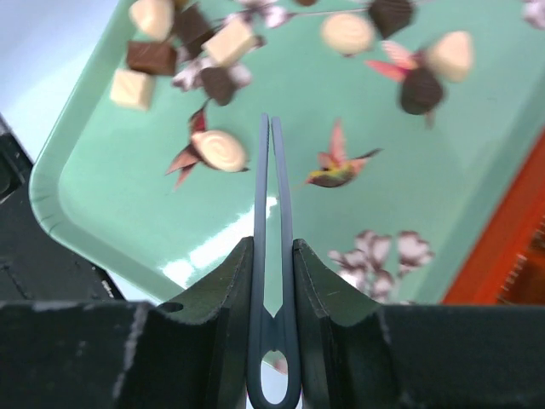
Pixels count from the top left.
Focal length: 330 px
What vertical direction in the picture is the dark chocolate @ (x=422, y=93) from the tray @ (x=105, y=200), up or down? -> up
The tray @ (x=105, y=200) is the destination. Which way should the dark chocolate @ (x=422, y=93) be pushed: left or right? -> left
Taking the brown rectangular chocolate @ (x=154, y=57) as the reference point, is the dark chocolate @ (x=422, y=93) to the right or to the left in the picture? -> right
